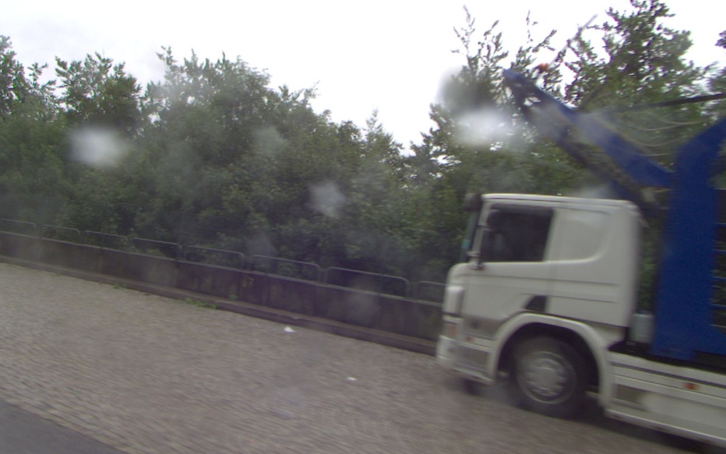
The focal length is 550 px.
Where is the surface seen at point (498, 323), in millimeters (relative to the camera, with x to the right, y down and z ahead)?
(1706, 1188, 7289)

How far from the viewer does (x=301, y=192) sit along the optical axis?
18056mm

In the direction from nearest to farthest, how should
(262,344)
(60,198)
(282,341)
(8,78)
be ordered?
(262,344) → (282,341) → (60,198) → (8,78)

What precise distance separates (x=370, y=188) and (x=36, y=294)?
9.65 meters

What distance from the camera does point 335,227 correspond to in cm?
1560

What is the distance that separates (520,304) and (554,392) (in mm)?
1056

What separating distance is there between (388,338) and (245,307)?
133 inches

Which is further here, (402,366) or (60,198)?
(60,198)

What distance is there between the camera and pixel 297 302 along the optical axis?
12357mm

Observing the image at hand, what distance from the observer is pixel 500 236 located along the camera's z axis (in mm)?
7444

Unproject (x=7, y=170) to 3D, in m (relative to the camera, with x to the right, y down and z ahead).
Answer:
(-16.11, -2.50, 23.52)

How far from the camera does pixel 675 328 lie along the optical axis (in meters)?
6.41

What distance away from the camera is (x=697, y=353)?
248 inches

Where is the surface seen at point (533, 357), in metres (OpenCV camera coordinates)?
(2.06, 1.55, 7.00)

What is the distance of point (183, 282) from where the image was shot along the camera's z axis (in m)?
13.7

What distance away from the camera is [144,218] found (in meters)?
19.1

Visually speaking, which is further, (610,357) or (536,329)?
(536,329)

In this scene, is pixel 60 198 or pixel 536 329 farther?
pixel 60 198

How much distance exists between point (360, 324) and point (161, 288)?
527cm

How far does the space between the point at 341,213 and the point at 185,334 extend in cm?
762

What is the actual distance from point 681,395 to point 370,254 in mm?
9910

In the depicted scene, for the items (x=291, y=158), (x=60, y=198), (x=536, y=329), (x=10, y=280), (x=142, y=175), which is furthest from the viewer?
(x=60, y=198)

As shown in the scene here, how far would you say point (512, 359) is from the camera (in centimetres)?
759
